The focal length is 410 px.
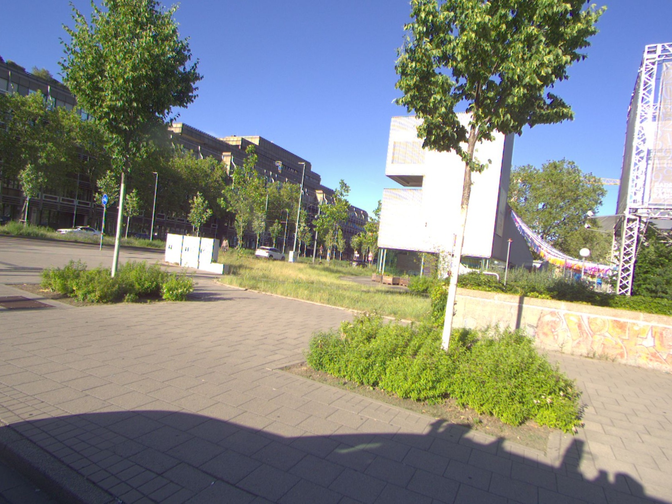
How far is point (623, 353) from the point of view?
7383 mm

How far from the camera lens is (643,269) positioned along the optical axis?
540 inches

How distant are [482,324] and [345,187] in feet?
100

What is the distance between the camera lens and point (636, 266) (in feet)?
47.2

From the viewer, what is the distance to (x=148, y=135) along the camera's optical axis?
9.02 metres

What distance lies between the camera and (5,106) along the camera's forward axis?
4811cm

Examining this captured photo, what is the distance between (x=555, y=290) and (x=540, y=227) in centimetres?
6153

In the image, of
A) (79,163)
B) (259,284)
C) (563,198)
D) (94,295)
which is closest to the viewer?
(94,295)

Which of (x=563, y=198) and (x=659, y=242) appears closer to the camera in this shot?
(x=659, y=242)

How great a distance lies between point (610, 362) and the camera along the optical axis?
7.39 metres

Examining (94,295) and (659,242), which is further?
(659,242)

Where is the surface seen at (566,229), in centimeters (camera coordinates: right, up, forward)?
(3693, 351, 6624)

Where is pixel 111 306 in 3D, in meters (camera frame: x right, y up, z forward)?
(-4.01, -0.95, 7.43)

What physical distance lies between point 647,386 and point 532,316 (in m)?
2.39

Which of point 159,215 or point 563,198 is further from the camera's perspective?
point 159,215

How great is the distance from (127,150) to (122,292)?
287 cm

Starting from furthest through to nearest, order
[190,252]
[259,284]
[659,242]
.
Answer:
1. [190,252]
2. [659,242]
3. [259,284]

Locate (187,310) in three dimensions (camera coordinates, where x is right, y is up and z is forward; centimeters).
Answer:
(-282, -106, 785)

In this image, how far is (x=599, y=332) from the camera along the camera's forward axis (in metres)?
7.58

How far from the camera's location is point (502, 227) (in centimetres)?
3381

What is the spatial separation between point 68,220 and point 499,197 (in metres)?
68.9

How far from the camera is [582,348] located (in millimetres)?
7688

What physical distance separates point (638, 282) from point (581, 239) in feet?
187
